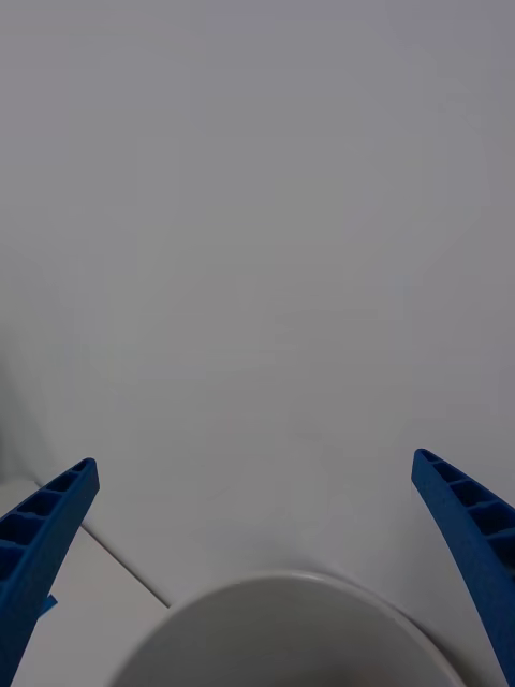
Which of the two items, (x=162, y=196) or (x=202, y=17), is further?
(x=162, y=196)

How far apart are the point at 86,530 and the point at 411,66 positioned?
67.5 centimetres

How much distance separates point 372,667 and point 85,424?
1.218ft

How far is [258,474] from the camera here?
308 millimetres

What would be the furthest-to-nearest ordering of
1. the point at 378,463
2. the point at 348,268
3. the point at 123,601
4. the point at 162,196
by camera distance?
the point at 123,601 → the point at 162,196 → the point at 378,463 → the point at 348,268

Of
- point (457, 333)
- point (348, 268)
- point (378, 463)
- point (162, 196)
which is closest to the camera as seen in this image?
point (457, 333)

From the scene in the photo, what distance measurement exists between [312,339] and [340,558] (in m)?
0.154

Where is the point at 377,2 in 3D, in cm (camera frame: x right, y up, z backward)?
(4.8, 13.3, -16.2)

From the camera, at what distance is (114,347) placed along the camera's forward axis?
383 millimetres

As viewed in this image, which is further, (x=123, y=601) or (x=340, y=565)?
(x=123, y=601)

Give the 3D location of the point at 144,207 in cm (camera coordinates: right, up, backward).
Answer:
(-7.5, 9.6, -29.0)

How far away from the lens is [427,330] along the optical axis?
192 mm

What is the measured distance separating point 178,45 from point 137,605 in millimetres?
566

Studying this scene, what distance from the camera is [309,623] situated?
29.1cm

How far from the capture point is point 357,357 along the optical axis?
22.1 cm

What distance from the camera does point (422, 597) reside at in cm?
24.5

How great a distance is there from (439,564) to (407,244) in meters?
0.174

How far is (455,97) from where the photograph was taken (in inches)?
6.16

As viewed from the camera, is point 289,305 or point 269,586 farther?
point 269,586

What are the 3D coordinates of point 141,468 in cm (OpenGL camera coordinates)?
(-11.5, -12.5, -43.2)

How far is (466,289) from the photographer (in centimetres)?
17.6

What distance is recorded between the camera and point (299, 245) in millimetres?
221

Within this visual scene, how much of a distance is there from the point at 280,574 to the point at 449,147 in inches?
10.69
